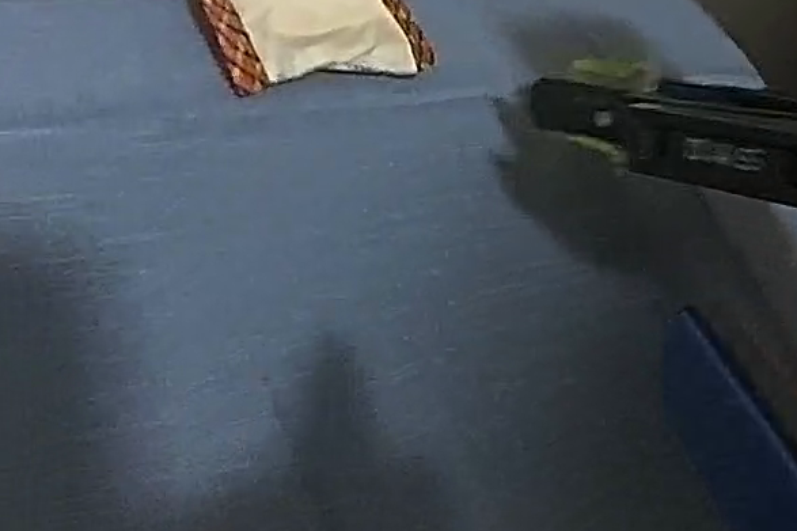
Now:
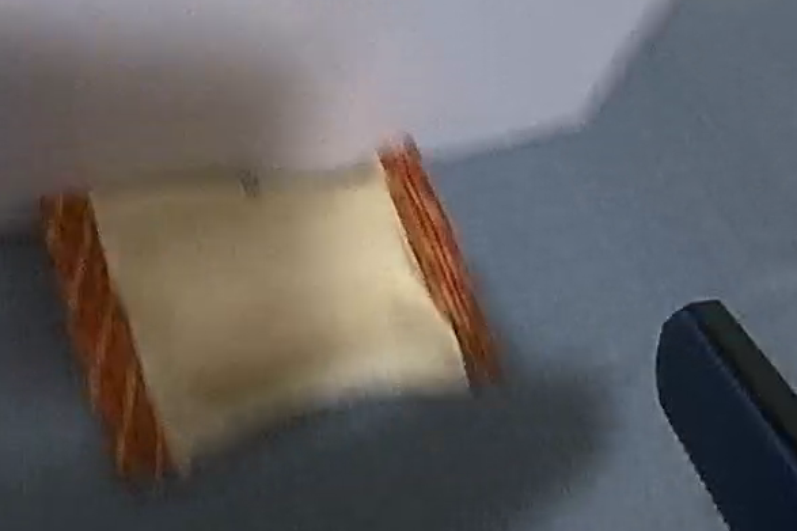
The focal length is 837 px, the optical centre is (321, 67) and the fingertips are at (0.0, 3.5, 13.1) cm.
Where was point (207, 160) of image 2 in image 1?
out of view
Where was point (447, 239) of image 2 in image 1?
[403, 9]
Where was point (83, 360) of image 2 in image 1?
[212, 30]
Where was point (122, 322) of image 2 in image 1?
[235, 15]
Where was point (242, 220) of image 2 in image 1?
out of view
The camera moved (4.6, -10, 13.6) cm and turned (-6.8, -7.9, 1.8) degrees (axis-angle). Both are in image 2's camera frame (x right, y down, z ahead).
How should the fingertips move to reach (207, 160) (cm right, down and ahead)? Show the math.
Same point in image 1: out of view, so can't triangulate
Estimated depth ≈ 16.9 cm
Right of the camera = (x − centre x) × depth / focal length = (207 − 321) × 16.9 / 837 = -2.3 cm
Down from the camera = (y − centre y) × depth / focal length = (160 − 67) × 16.9 / 837 = 1.9 cm
Offset = (right, down, depth) − fingertips = (-2.3, 1.9, 16.9) − (0.0, 3.5, 13.1) = (-2.3, -1.6, 3.8) cm
If I closed now, would that point be between the fingertips? no
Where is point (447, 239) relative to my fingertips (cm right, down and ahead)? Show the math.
Same point in image 1: (403, 9)
Lens distortion: small
Without the rotation = (403, 9) rotated by (6.8, 7.9, -1.8) degrees = (521, -99)
Parallax in y = -99 − 239 = -338 px
Pixels from centre = -99 − 67 = -166 px
Depth = (focal length × move down − pixels from centre × move ahead) / parallax = (837 × (-10) − (-166) × 13.6) / (-338) = (-8370 − (-2257.6)) / (-338) = -6112.4 / (-338) = 18.1 cm
Right of the camera = (x − centre x) × depth / focal length = (447 − 321) × 18.1 / 837 = 2.7 cm
Down from the camera = (y − centre y) × depth / focal length = (239 − 67) × 18.1 / 837 = 3.7 cm
Offset = (right, down, depth) − fingertips = (2.7, 3.7, 18.1) − (0.0, 3.5, 13.1) = (2.7, 0.2, 5.0) cm
If I closed now, would that point be between the fingertips? no
